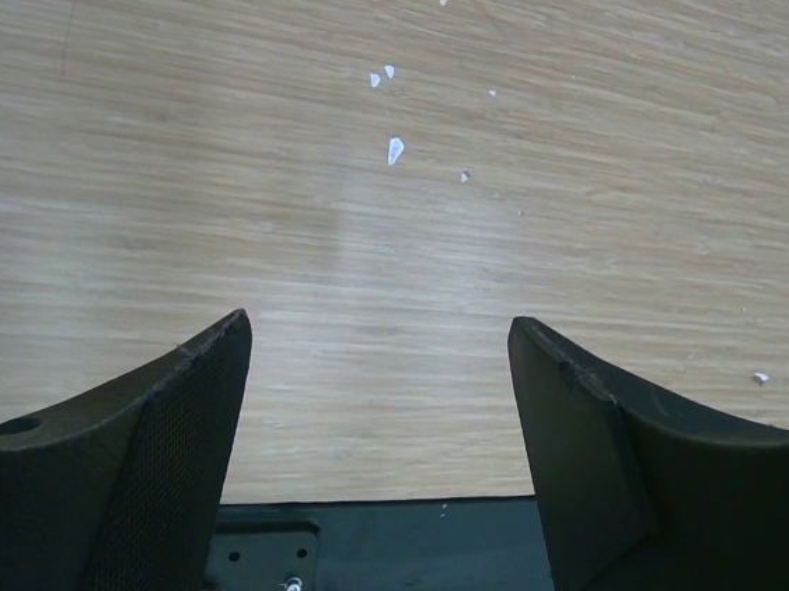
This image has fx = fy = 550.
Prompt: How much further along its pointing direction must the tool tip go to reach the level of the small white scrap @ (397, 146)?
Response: 0.176 metres

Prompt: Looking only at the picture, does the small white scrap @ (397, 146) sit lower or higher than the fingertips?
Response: higher

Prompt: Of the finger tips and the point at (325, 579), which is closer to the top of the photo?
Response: the finger tips

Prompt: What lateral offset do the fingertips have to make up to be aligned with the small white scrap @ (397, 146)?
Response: 0.005 metres to the right

